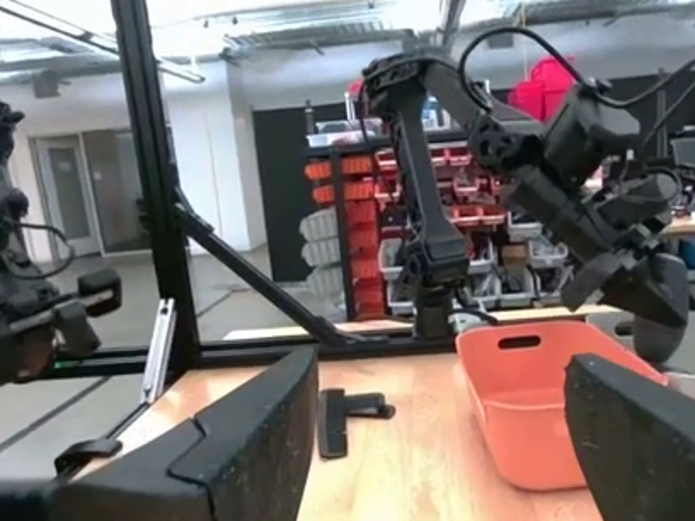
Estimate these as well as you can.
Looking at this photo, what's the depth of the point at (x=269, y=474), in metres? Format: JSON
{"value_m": 0.076}
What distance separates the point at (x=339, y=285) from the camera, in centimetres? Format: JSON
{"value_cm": 280.2}
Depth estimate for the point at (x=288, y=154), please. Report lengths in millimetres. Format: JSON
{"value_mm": 3807}
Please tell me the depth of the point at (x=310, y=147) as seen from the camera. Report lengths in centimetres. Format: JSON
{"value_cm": 263.5}
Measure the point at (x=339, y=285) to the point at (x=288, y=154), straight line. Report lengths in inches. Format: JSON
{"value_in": 53.5}
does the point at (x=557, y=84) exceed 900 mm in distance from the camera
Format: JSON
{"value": true}
